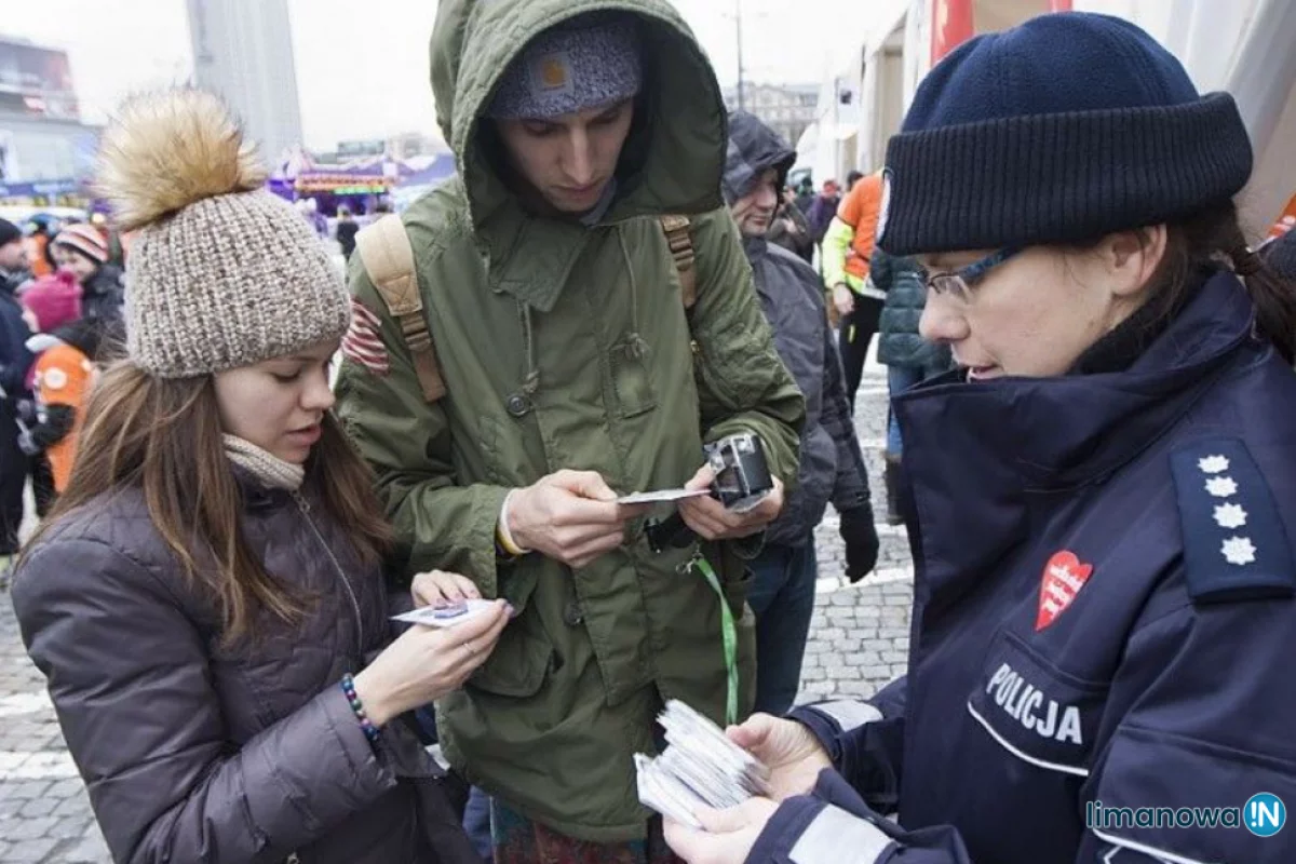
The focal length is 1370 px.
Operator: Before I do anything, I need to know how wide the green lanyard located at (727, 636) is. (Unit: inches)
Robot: 0.5 in
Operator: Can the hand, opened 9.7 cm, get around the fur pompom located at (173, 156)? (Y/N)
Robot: N
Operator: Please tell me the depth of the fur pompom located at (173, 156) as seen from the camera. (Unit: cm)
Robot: 136.5 cm
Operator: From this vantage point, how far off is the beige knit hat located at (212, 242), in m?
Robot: 1.362 m
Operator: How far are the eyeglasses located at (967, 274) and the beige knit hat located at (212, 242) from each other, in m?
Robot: 0.741 m
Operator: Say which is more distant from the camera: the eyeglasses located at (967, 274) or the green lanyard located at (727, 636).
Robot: The green lanyard
